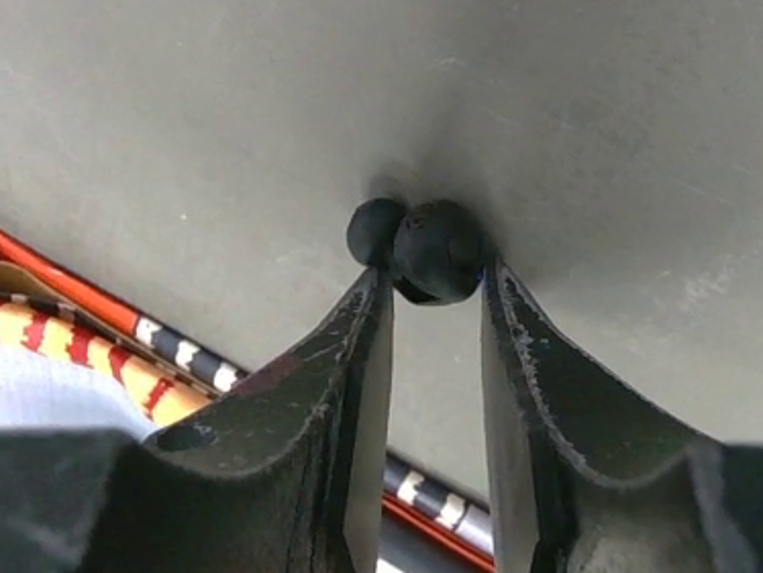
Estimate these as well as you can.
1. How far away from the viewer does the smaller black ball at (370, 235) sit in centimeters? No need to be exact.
~15 cm
